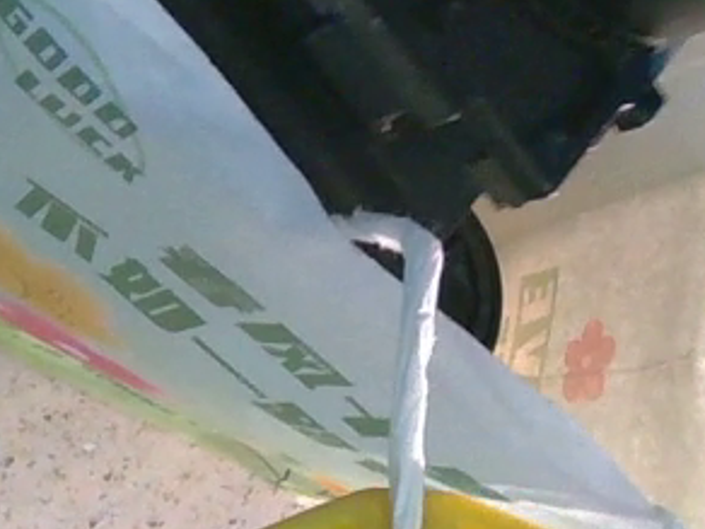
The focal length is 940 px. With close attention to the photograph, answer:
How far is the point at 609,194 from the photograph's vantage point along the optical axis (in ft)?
0.867

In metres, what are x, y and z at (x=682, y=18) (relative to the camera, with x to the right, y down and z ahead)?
(0.044, -0.033, 0.123)

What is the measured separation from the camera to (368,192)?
0.469 feet

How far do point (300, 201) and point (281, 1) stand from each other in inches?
1.09

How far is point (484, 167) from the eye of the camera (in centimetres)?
13.0

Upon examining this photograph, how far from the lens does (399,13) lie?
11.9 centimetres

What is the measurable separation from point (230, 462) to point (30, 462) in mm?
78

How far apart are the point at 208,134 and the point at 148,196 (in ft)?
0.082

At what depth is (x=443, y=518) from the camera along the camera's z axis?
0.278ft

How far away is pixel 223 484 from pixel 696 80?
25.2 centimetres

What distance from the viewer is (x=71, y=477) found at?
36.7cm

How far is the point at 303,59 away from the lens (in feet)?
0.438

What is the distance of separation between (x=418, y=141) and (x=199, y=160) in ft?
0.105

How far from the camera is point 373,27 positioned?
0.118 m

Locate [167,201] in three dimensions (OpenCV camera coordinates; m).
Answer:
(-0.028, -0.010, 0.143)

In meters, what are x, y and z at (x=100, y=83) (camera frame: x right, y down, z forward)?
(-0.033, -0.024, 0.125)

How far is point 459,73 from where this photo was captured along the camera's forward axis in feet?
0.404
